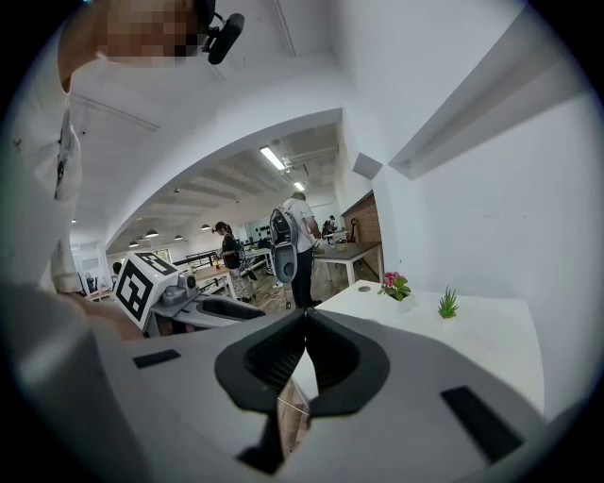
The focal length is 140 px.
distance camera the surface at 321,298 Around 219 centimetres.
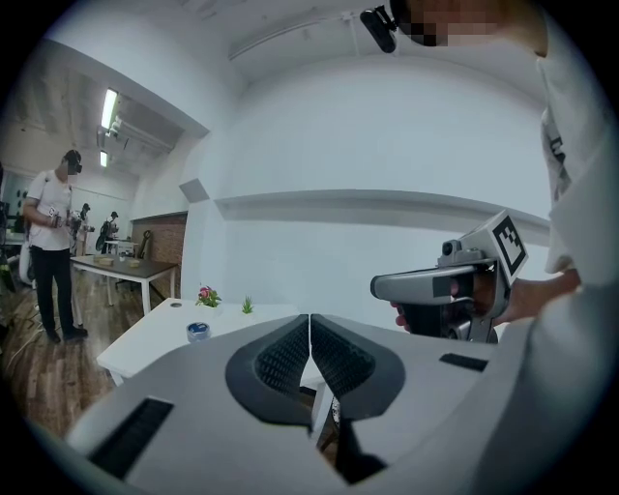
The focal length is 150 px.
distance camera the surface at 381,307 Around 78 centimetres.
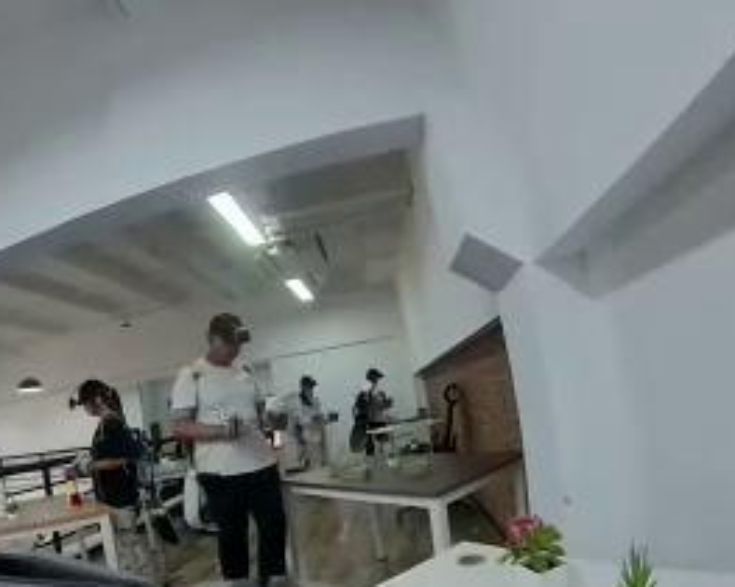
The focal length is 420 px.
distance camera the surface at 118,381 Around 433 centimetres.
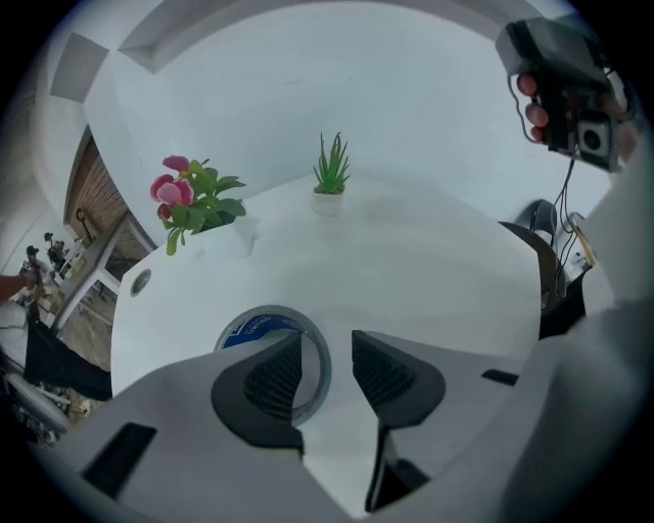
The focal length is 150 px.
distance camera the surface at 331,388 Around 11 centimetres.
